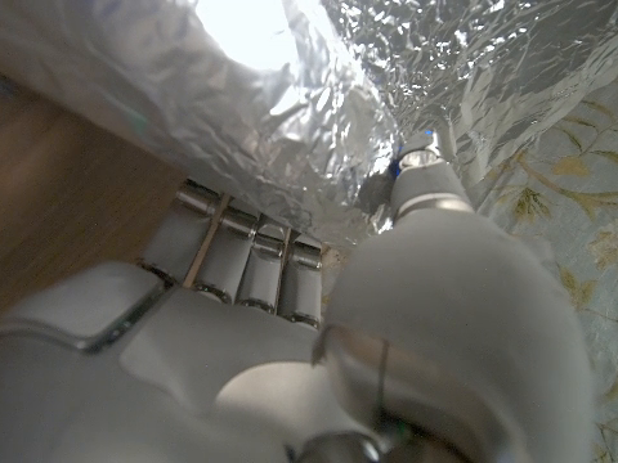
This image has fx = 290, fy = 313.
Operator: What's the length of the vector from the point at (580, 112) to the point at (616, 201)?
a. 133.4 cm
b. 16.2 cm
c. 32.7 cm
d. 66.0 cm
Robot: b. 16.2 cm
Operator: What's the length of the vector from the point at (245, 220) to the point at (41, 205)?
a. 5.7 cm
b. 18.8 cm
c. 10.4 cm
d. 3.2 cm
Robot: c. 10.4 cm
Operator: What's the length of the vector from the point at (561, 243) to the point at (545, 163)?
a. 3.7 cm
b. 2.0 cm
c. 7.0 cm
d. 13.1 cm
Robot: d. 13.1 cm
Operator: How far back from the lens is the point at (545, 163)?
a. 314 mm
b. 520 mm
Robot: b. 520 mm
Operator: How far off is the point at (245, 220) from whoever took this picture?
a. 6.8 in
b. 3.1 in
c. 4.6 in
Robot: c. 4.6 in
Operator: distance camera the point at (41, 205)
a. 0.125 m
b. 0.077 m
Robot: a. 0.125 m
